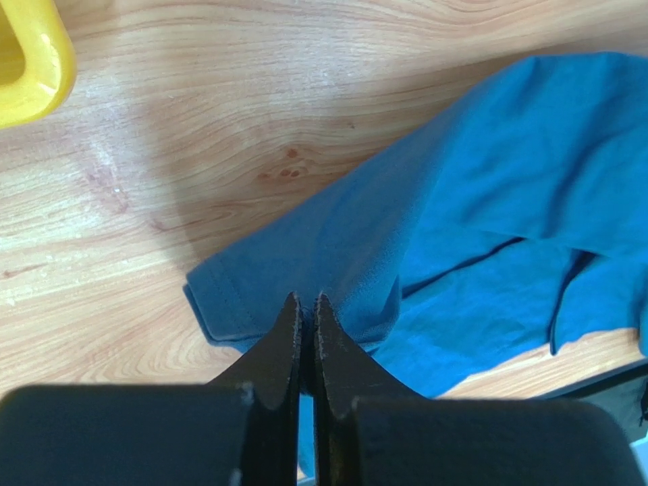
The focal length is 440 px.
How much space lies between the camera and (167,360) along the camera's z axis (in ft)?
0.87

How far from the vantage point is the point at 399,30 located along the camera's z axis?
8.37 inches

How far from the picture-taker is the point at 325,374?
82 millimetres

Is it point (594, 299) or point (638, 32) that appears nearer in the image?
point (638, 32)

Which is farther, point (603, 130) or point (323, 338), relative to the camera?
point (603, 130)

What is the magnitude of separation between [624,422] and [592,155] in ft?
1.19

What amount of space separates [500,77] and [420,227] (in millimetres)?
92

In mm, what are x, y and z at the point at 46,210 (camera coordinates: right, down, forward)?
(-132, -16, 203)

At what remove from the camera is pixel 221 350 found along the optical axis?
0.901ft

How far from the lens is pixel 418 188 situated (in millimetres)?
188

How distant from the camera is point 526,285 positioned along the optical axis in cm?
31.8

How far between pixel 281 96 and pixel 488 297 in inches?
7.87

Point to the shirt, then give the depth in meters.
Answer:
[522,182], 0.270 meters

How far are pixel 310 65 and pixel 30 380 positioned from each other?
234mm

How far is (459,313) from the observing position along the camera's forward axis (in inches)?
12.09

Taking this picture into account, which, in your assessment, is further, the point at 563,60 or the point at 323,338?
the point at 563,60

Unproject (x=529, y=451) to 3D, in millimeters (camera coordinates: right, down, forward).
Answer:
(14, 14, 30)

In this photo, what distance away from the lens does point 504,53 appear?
235 mm
